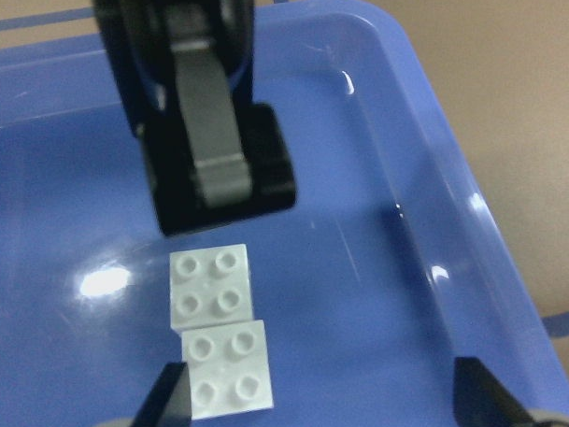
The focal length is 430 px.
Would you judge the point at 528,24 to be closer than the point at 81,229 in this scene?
No

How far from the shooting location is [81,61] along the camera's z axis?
216mm

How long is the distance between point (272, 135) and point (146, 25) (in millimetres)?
40

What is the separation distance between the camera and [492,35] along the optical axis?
0.870ft

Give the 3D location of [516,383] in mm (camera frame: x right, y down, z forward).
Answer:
(85, 63, 159)

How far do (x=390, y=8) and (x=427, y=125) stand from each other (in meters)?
0.119

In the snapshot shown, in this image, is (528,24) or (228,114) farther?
(528,24)

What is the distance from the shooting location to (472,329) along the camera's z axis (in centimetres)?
17.7

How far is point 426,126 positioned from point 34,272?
19.1 centimetres

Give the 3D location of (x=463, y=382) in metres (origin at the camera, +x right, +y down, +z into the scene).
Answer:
(0.056, 0.053, 0.136)

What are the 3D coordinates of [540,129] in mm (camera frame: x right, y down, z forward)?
(140, -46, 236)

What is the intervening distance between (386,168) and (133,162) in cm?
13.0

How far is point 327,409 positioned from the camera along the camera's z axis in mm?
175

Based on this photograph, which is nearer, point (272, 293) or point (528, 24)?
point (272, 293)

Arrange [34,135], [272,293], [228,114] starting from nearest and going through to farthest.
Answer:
[228,114] < [272,293] < [34,135]

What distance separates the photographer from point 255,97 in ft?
0.792

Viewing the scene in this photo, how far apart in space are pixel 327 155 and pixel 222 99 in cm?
13.7

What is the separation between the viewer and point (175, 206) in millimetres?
98

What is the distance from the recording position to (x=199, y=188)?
97 mm

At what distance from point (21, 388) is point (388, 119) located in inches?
8.07

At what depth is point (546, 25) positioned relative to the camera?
269mm

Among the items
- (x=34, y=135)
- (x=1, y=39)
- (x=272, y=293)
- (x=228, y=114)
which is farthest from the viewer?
(x=1, y=39)

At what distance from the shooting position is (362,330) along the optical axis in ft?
0.618
